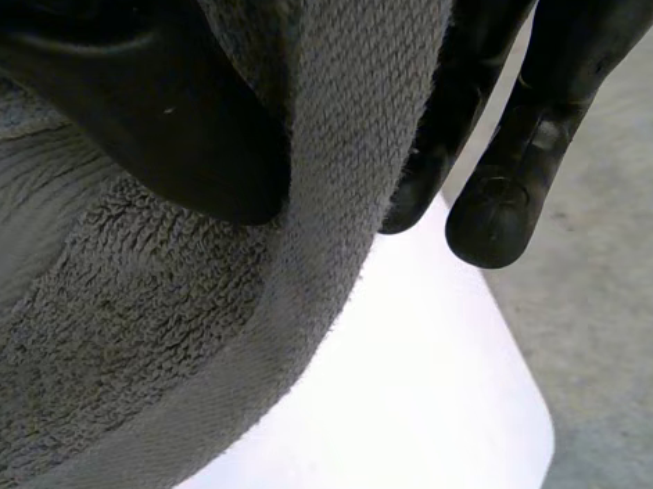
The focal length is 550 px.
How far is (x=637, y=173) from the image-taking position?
1.768ft

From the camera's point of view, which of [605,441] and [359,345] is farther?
[605,441]

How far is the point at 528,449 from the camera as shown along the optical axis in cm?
56.5

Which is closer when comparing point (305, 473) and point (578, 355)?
point (305, 473)

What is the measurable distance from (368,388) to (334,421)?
0.05m

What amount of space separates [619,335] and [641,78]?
0.858 feet

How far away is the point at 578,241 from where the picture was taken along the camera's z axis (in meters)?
0.58

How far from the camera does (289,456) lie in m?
0.32

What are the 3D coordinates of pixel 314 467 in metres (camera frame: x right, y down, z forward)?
(-0.008, 0.139, 0.334)

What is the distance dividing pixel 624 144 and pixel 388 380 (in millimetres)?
336

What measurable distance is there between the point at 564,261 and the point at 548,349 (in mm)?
109

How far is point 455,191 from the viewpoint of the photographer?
637 mm

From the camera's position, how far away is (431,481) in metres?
0.42

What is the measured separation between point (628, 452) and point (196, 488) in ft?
1.76

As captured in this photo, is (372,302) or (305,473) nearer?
(305,473)

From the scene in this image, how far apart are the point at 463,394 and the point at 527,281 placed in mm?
183

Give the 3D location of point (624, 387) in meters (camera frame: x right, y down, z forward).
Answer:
(0.325, 0.156, 0.591)

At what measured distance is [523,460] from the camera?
1.796ft

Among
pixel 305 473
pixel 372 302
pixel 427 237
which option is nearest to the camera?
pixel 305 473

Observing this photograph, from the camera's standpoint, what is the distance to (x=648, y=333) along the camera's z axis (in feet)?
1.86

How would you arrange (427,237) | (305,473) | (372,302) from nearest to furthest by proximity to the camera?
(305,473) < (372,302) < (427,237)

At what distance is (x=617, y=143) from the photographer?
0.54 meters

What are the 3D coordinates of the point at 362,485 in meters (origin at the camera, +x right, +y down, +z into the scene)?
(0.024, 0.162, 0.360)
